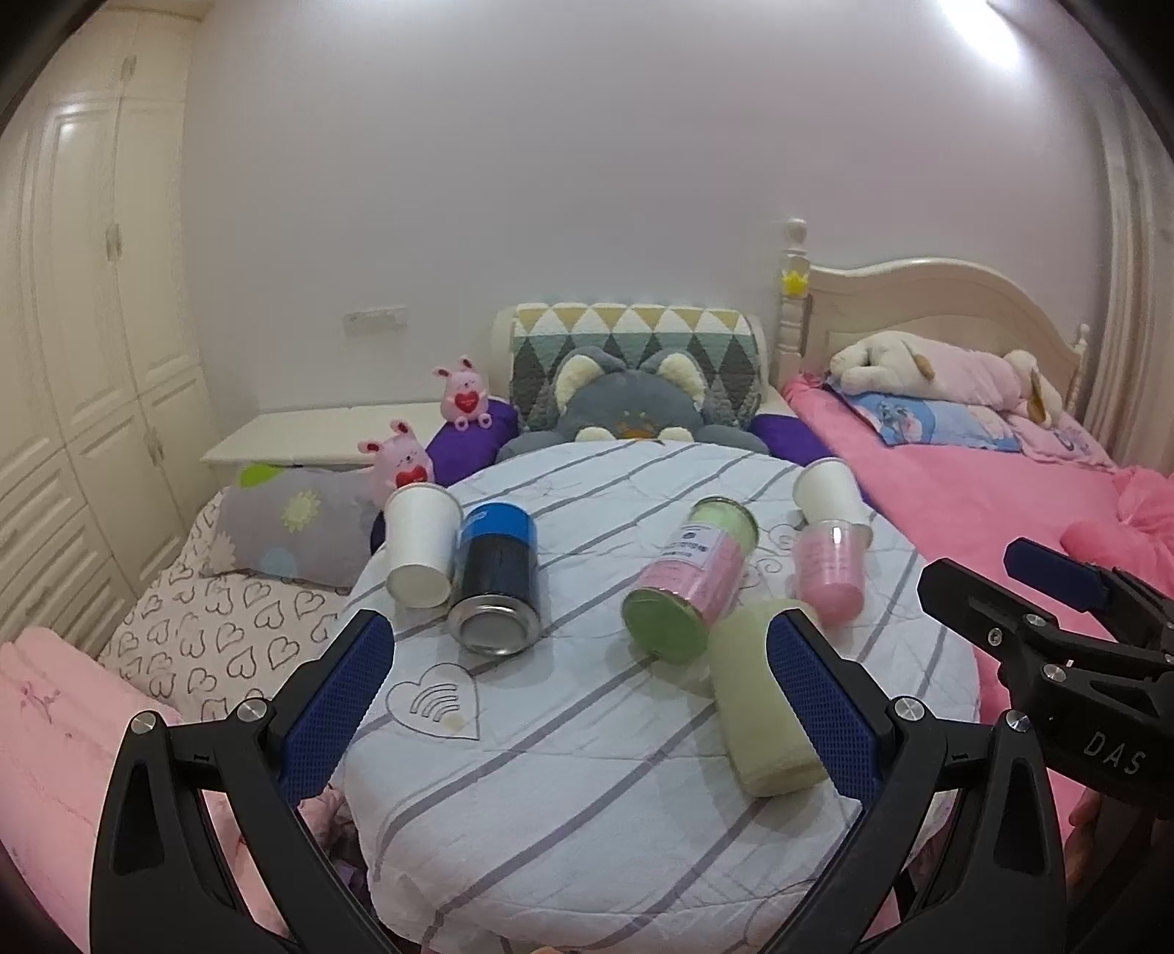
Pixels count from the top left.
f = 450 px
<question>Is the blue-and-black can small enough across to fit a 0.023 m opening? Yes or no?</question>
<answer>No.</answer>
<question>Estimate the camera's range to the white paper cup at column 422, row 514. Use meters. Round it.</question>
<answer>0.36 m.</answer>
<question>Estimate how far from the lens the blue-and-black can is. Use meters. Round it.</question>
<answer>0.28 m.</answer>
